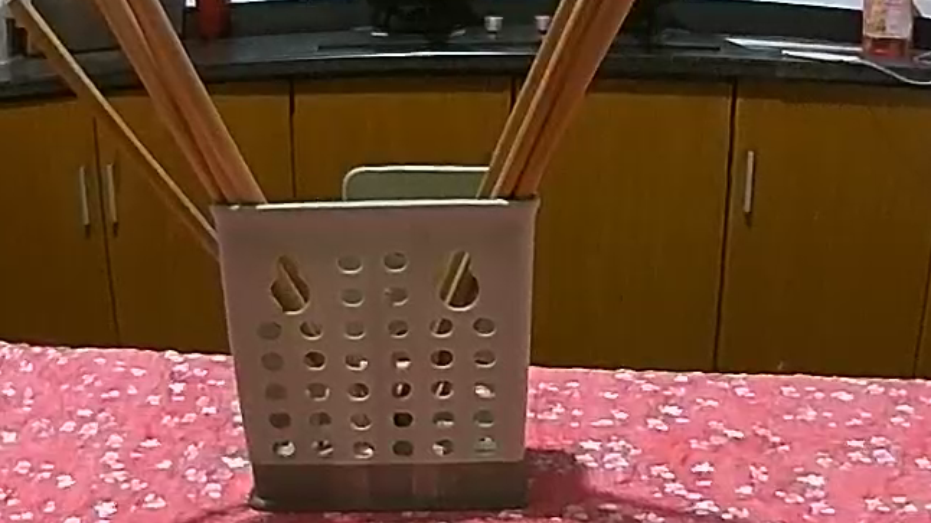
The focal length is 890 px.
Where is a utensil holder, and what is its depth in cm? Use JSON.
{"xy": [376, 395], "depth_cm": 37.6}
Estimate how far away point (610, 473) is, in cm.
43.2
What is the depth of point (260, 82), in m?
1.431
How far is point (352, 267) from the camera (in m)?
0.354
